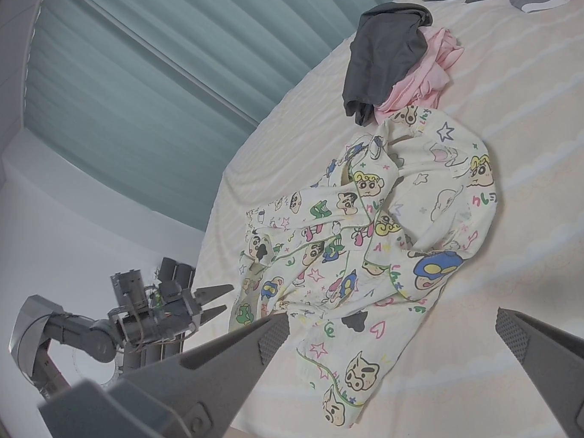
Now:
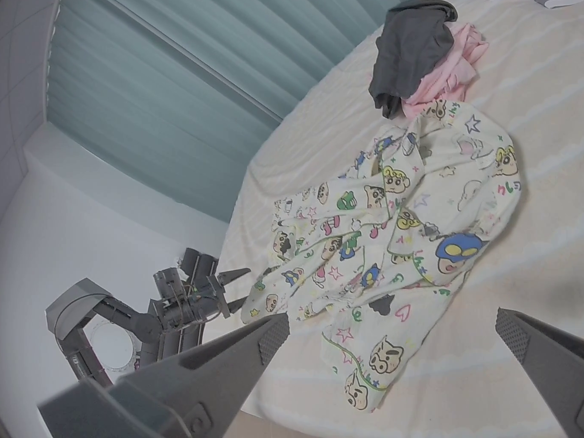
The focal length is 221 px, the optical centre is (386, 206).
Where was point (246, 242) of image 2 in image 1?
[221, 253]
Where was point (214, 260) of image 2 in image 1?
[192, 270]
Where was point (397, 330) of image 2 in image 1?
[372, 346]
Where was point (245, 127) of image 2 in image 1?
[222, 134]
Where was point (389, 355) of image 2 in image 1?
[364, 372]
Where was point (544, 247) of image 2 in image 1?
[518, 260]
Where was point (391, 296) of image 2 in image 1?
[364, 312]
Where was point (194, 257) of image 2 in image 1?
[171, 267]
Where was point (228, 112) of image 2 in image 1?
[203, 117]
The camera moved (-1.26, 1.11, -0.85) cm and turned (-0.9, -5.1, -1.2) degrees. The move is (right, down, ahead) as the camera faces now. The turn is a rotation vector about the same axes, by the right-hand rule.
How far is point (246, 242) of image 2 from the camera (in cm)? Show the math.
Match in image 1: (221, 253)
Lens distortion: too large to triangulate
Estimated depth ~ 73.6 cm
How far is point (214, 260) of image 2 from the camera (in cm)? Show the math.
Match in image 1: (192, 270)
Lens distortion: too large to triangulate
Estimated depth ~ 203.4 cm
